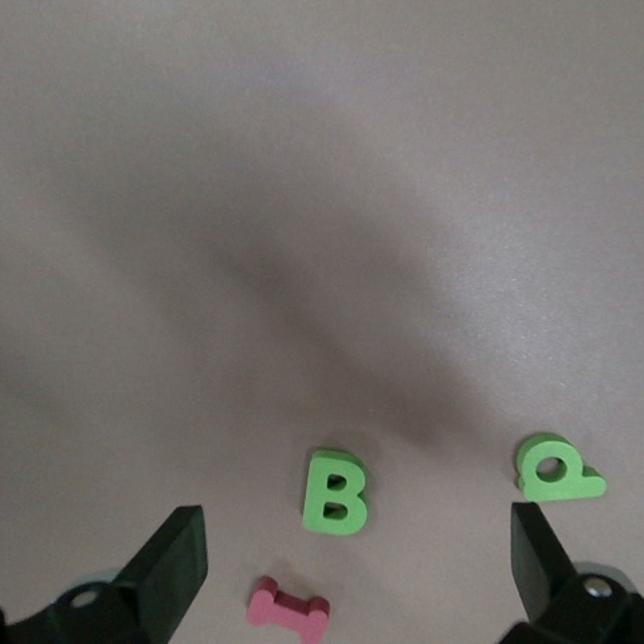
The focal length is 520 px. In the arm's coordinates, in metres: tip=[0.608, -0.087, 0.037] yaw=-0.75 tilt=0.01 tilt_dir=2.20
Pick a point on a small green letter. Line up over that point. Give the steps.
Small green letter: pixel (334, 509)
Going straight down, the gripper lands at: (365, 465)
Gap right in the image ≈ -0.013 m
Gap up in the image ≈ -0.019 m
Image right, in the arm's axes = (cos(yaw), sin(yaw)) = (cos(-0.75), sin(-0.75)) = (0.732, -0.682)
Image up, in the arm's axes = (-sin(yaw), cos(yaw)) = (0.682, 0.732)
Move = gap right * image right + gap up * image up = -0.013 * (0.732, -0.682) + (-0.019) * (0.682, 0.732) = (-0.022, -0.005) m
New position = tip + move = (0.608, -0.087) + (-0.022, -0.005) = (0.586, -0.092) m
Length of the move = sqrt((-0.022)^2 + (-0.005)^2) = 0.023 m
Lined up before the move (within 0.02 m)? 0.023 >= 0.02, so no
